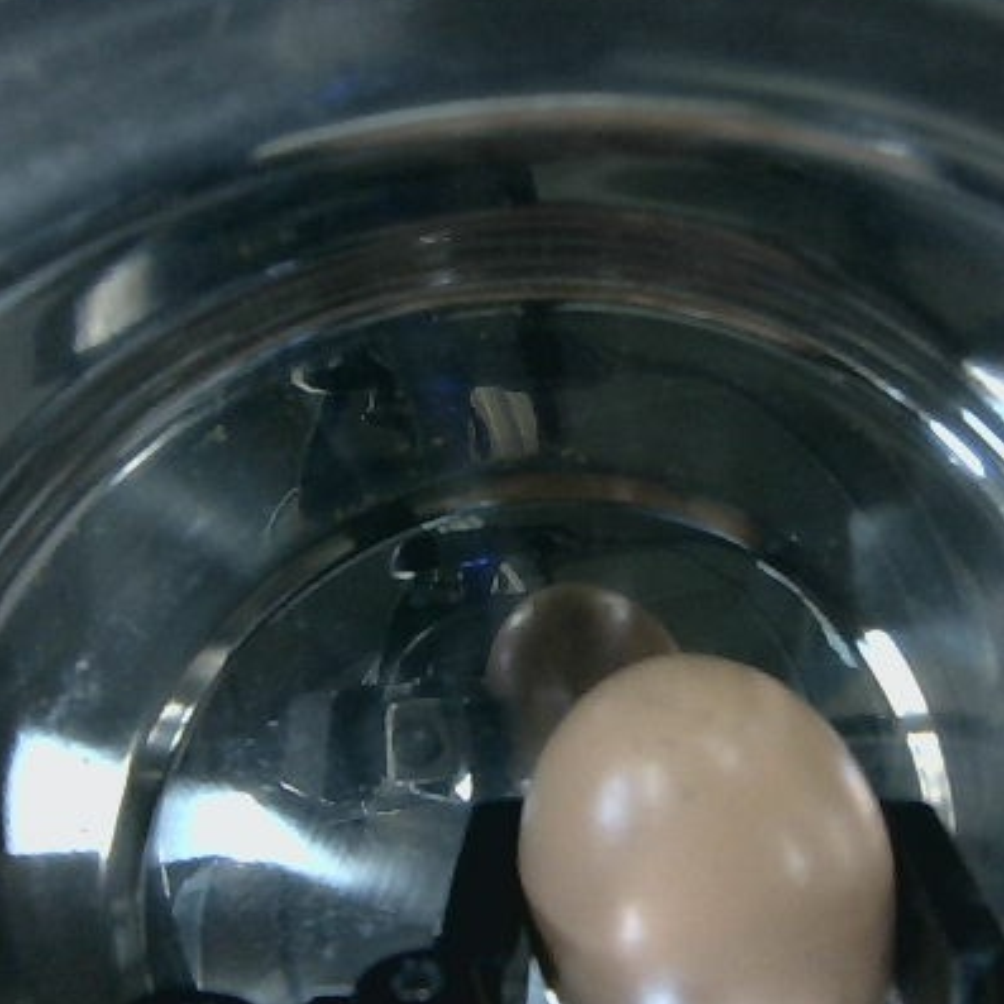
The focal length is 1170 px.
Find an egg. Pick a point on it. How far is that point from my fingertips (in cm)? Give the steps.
Where the fingertips would meet: pixel (699, 871), depth ≈ 16.0 cm
Egg: pixel (706, 863), depth ≈ 13.2 cm
Forward = object depth - fingertip depth = 13.2 - 16.0 = -2.8 cm
Right of the fingertips ≈ -0.1 cm
Down from the fingertips ≈ -1.1 cm
Total distance = √(forward² + right² + down²) = √((-2.8)² + (-0.1)² + (-1.1)²) = 3.0 cm
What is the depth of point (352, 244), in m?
0.17
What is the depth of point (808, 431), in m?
0.20
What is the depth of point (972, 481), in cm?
20.0
